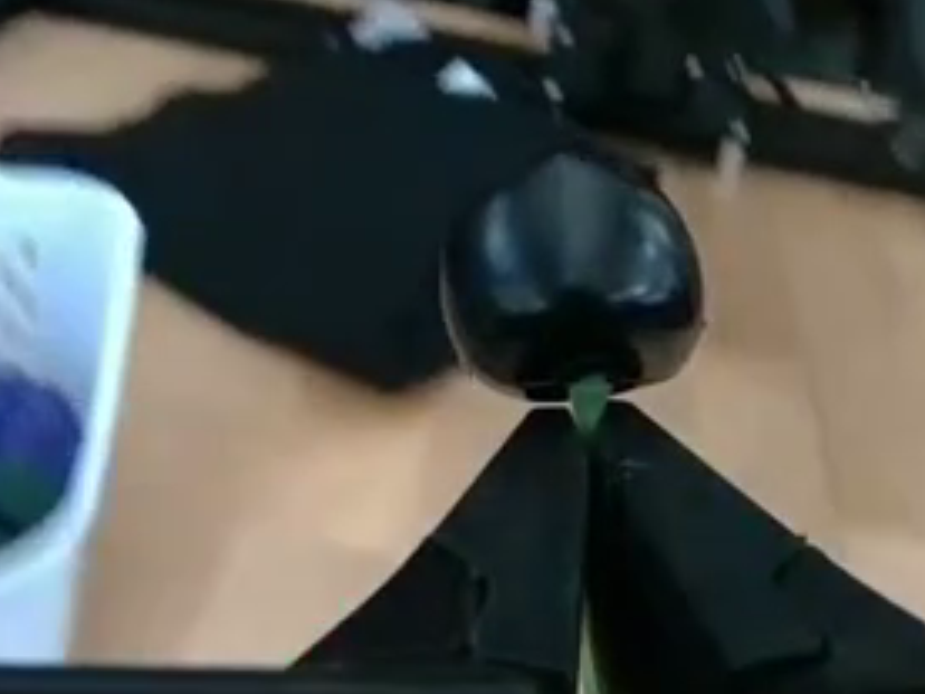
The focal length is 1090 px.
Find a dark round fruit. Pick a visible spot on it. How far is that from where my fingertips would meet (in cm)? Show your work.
Where the fingertips would meet: at (583, 455), depth ≈ 11.0 cm
Dark round fruit: at (574, 273), depth ≈ 10.7 cm
Ahead = object depth - fingertip depth = 10.7 - 11.0 = -0.3 cm
Right of the fingertips ≈ -0.1 cm
Down from the fingertips ≈ -1.8 cm
Distance = √(ahead² + right² + down²) = √((-0.3)² + (-0.1)² + (-1.8)²) = 1.8 cm
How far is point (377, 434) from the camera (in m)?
0.36
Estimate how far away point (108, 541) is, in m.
0.30
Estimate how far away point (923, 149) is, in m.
0.62
